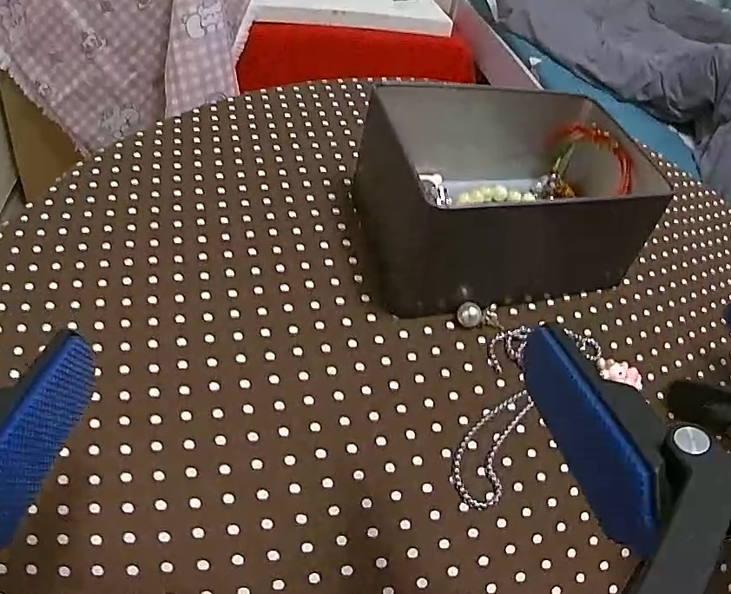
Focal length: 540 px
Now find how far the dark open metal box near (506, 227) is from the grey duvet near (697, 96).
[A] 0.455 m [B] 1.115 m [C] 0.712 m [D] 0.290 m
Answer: B
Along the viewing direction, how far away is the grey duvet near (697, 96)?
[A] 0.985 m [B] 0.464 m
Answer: A
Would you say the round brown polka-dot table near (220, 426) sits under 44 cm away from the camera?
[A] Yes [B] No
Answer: A
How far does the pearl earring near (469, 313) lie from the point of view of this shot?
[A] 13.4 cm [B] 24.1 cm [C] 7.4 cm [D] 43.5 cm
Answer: B
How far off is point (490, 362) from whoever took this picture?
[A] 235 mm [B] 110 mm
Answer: A
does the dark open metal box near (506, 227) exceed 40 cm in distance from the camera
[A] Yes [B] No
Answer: B
